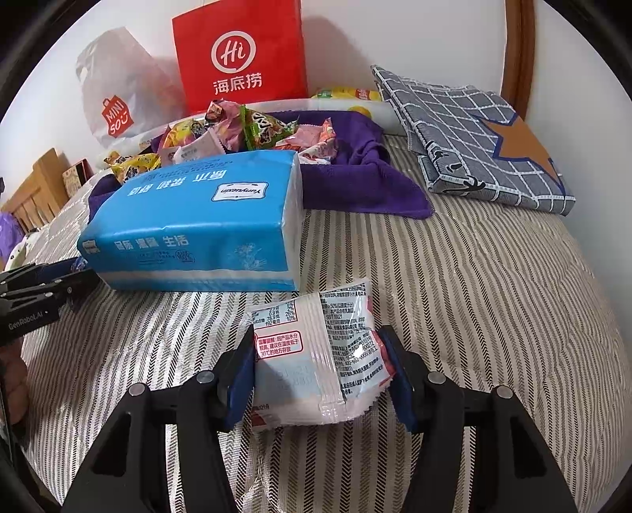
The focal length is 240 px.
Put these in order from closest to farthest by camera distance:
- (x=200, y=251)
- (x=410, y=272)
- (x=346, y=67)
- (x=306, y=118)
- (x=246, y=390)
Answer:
(x=246, y=390) → (x=200, y=251) → (x=410, y=272) → (x=306, y=118) → (x=346, y=67)

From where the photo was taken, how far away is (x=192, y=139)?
0.767 ft

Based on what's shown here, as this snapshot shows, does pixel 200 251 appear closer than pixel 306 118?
Yes

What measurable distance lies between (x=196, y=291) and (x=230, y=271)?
0.132ft

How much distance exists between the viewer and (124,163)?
0.20 m

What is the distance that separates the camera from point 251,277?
0.424 ft

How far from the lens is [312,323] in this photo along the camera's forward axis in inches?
4.23

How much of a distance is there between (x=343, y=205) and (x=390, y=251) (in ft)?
0.18

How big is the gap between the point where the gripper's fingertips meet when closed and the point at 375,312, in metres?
0.03

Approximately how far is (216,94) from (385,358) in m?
0.48

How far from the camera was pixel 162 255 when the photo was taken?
0.11 meters

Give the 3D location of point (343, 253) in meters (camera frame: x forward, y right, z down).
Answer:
(0.164, 0.015, -0.010)

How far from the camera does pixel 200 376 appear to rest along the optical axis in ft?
0.24

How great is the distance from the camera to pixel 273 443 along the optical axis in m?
0.09

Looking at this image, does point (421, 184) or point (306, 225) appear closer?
point (306, 225)

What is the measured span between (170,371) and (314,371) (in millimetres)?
84

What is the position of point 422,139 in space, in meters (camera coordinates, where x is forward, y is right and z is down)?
(0.211, 0.105, -0.135)

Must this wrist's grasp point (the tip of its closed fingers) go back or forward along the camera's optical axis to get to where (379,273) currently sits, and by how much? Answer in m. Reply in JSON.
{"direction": "forward", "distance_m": 0.024}

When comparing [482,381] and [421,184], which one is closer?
[482,381]

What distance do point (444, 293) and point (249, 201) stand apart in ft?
0.42

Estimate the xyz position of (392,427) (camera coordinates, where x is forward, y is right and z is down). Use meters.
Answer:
(0.093, 0.033, 0.074)

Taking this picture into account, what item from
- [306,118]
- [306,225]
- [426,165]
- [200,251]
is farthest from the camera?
[306,118]

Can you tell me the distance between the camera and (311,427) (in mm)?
94

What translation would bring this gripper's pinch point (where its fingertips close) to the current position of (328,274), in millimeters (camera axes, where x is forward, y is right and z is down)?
(24, 4, -33)

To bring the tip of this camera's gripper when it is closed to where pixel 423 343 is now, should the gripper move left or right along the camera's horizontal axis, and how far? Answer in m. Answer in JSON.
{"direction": "right", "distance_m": 0.055}

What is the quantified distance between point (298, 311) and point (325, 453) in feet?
0.23

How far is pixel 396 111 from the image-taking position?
0.950 feet
